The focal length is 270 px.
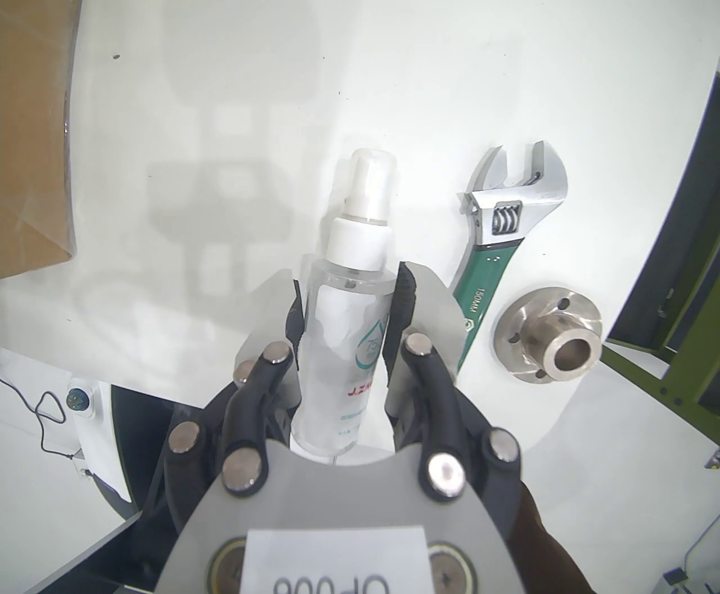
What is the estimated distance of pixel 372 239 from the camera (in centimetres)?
11.0

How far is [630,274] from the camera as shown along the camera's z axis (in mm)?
136

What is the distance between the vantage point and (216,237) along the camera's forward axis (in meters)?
0.142

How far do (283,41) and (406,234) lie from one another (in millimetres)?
107

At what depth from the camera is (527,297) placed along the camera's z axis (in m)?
0.142

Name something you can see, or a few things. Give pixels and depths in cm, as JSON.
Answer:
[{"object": "table", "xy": [225, 112], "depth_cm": 12.6}, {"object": "wrench", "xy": [496, 248], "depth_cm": 13.1}, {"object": "spray btl", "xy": [343, 337], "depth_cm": 11.0}]

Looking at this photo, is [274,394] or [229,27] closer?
[274,394]

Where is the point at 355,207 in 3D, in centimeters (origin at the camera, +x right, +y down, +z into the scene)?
(0.2, -3.3, 11.4)

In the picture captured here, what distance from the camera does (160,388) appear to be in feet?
0.561

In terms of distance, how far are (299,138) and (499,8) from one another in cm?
11.1

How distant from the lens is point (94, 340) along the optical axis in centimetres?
16.1

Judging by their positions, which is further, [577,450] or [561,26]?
[577,450]

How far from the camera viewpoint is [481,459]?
0.063 meters

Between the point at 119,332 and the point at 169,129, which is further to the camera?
the point at 119,332

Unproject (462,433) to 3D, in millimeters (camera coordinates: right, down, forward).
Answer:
(28, 37, 65)

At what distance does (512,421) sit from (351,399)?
0.121m

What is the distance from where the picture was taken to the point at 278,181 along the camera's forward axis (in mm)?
133
